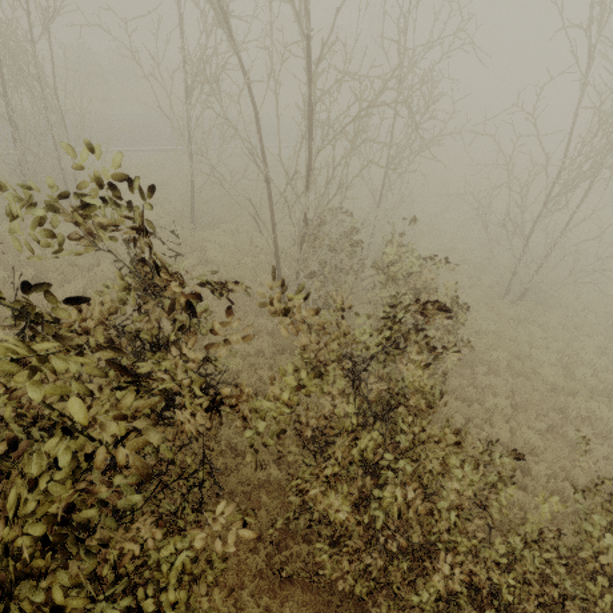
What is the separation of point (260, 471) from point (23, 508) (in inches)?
249

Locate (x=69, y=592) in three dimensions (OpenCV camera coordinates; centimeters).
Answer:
(-180, 219, 340)

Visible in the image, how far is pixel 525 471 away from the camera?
28.4 ft

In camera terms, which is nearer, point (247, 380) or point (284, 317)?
point (284, 317)

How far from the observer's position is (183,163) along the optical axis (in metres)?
20.0

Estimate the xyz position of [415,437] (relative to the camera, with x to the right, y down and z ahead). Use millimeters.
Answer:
(1137, 1359, 4355)

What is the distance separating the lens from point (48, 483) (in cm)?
227

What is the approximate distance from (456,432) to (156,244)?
11.5m

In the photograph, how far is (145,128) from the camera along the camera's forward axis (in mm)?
24410

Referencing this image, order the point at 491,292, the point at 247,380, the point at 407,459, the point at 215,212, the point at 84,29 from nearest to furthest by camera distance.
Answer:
the point at 407,459 < the point at 247,380 < the point at 491,292 < the point at 215,212 < the point at 84,29

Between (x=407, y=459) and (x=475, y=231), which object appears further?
(x=475, y=231)

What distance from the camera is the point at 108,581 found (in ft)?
11.7

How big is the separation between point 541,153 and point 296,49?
76.3ft

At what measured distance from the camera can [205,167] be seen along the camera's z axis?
69.8 feet

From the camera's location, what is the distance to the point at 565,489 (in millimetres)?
8286

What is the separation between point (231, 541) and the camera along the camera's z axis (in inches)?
105

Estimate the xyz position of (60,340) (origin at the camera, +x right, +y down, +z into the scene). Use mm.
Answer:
(-1115, 154, 2030)

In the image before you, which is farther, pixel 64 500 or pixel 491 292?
pixel 491 292

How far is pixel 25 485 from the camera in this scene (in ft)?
7.87

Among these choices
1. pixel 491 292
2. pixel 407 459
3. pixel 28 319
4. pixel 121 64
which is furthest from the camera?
pixel 121 64

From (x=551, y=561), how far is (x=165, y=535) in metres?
3.59
